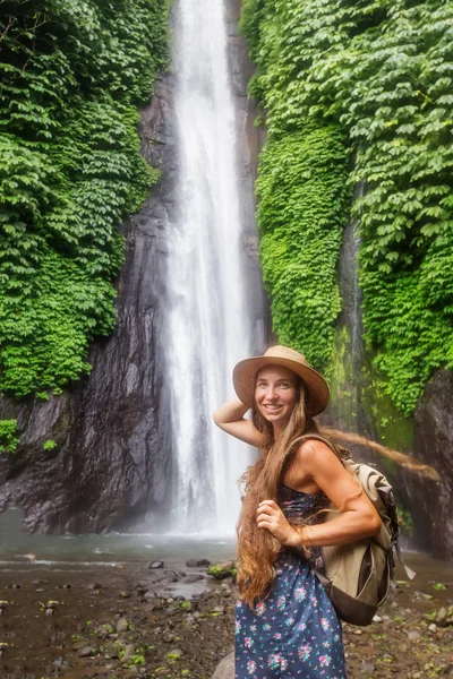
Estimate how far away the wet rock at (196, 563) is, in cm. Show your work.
Edges: (185, 563), (211, 563)
True size: about 33.2 cm
Size in pixels = 211 - 185 = 26 px
Focal length: about 540 px
Depth = focal length * true size / size in pixels = 540 * 33.2 / 26 = 689.5 cm
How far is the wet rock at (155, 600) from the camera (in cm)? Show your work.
Edges: (144, 599), (163, 599)
True size: about 19.4 cm
Size in pixels = 163 - 144 = 19 px
Depth = focal length * true size / size in pixels = 540 * 19.4 / 19 = 551.4 cm
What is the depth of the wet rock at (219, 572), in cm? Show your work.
Edges: (207, 574), (236, 569)
True size: about 34.0 cm
Size in pixels = sqrt((236 - 207)^2 + (574 - 569)^2) = 29 px
Depth = focal length * true size / size in pixels = 540 * 34.0 / 29 = 633.1 cm
